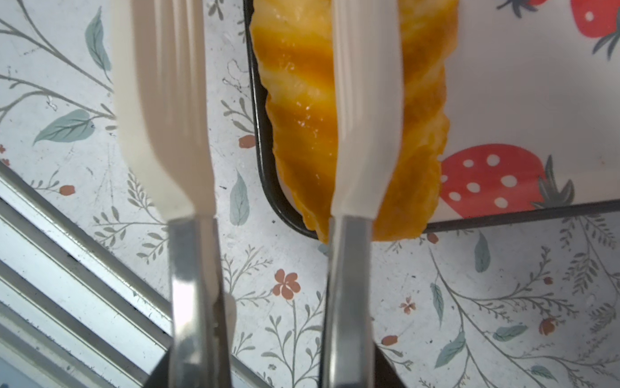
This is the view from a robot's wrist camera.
Q: Is the spot at pixel (486, 240) in excess of 460 mm from the lens? True or false?
A: false
Q: What's the depth of the spot at pixel (133, 249) in this frame (mm)?
A: 169
Q: Now find how far the spot at pixel (600, 305) is from the spot at pixel (486, 240). Give it in mm.
A: 98
Q: How far does the spot at pixel (47, 103) lie from the point of view of this shot (mm)?
A: 139
Q: Estimate how far from the lens the spot at pixel (25, 50) is. Give it in mm.
A: 130
Q: How much distance separates the camera from the spot at pixel (30, 189) (mm)?
A: 150
Q: The spot at pixel (38, 73) is it farther from camera than the spot at pixel (600, 305)? True or false?
A: false
Q: What's the 3D distance the spot at pixel (133, 249) to the spot at pixel (47, 103) (mm)?
A: 88
